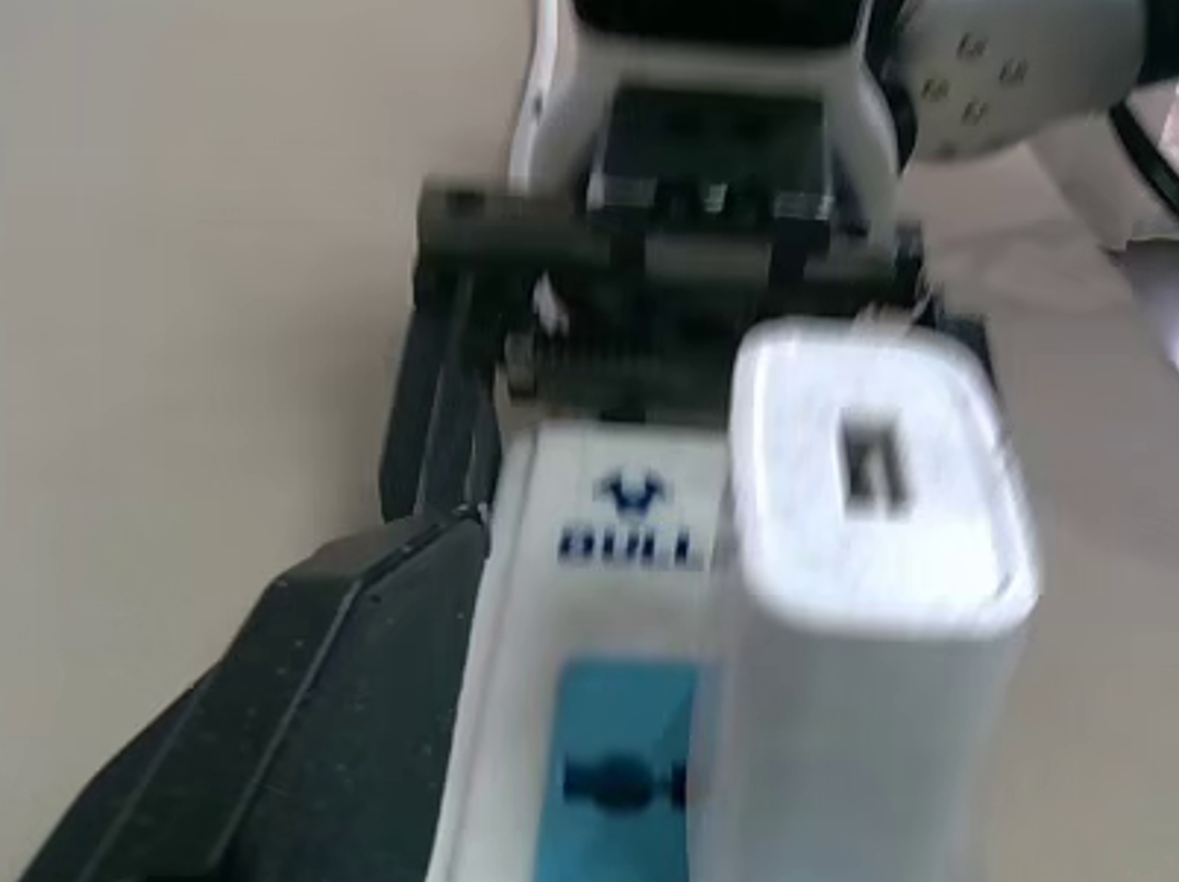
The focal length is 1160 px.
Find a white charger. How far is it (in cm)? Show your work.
Pixel: (878, 543)
Endpoints: (721, 634), (1010, 668)
Apparent size = sqrt((1010 - 721)**2 + (668 - 634)**2) = 291 px
Real size ~ 2.3 cm
Distance = focal length * real size / apparent size = 1160 * 2.3 / 291 = 9.2 cm
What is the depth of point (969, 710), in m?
0.09
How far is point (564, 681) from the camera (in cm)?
13.6
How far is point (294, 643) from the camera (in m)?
0.07
